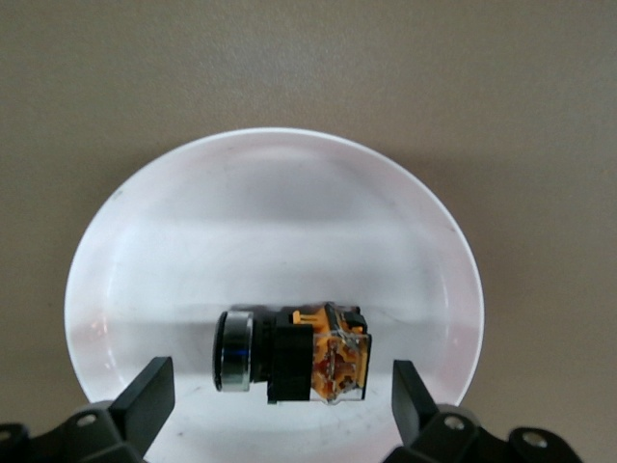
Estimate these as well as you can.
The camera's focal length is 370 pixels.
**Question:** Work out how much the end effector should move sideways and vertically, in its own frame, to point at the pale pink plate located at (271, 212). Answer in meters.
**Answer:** 0.007 m left; 0.068 m up

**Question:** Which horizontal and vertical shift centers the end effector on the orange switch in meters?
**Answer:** 0.004 m right; 0.011 m up

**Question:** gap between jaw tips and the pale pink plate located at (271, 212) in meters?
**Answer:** 0.070 m

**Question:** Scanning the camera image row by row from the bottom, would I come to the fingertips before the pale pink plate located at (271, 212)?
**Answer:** yes

